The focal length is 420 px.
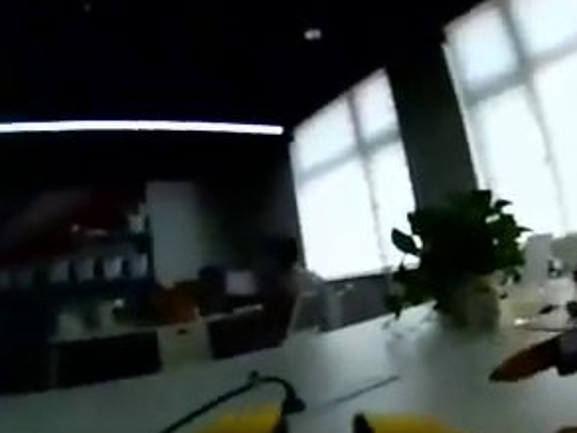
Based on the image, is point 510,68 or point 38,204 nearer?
point 510,68

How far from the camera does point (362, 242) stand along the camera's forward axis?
12.560 ft

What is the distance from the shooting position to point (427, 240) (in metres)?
1.08

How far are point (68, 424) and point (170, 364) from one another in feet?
7.23

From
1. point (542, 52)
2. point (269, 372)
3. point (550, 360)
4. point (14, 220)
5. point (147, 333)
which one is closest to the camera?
point (550, 360)

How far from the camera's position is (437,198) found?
9.961ft

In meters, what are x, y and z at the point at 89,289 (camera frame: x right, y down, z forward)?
(-2.300, 0.812, 4.331)

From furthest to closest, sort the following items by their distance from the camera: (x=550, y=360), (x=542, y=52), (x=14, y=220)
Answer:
(x=14, y=220), (x=542, y=52), (x=550, y=360)

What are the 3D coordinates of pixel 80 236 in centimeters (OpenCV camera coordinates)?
(-248.7, 21.1, 448.4)

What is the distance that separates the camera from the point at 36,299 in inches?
156.29

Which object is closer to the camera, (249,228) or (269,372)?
(269,372)

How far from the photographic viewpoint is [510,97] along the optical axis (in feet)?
7.95

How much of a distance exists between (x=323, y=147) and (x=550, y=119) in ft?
7.97

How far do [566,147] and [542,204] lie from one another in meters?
0.41

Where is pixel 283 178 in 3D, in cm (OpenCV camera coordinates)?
(-6.4, -46.8, 516.0)

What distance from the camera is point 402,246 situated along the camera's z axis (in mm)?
1166

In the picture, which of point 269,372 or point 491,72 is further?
point 491,72

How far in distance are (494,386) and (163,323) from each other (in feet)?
8.90

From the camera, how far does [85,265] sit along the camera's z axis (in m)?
4.42

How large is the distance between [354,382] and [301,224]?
160.56 inches

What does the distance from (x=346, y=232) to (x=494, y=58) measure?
2.17 metres

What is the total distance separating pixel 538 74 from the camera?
2.21 metres

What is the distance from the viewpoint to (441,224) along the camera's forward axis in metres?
1.05
